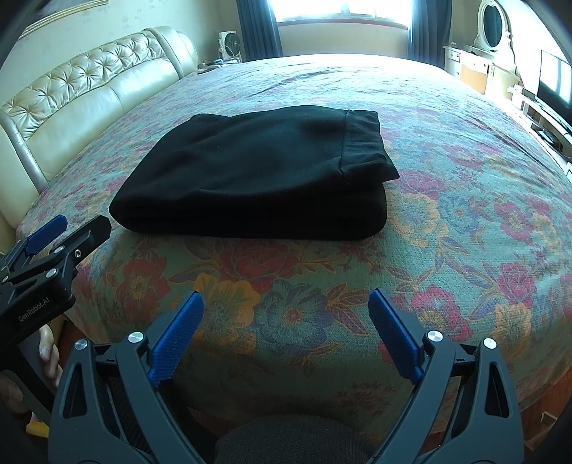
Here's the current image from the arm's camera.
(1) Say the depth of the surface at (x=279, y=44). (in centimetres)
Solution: Approximately 223.8 centimetres.
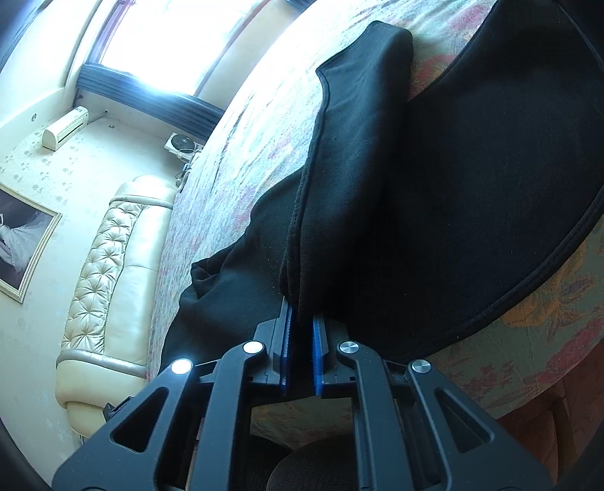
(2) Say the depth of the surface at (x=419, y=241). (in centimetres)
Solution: Approximately 11.3 centimetres.
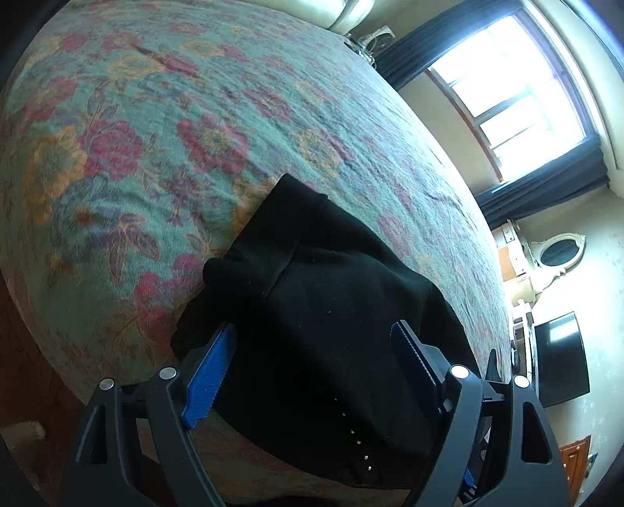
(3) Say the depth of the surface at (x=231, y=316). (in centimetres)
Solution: Approximately 12.5 centimetres.
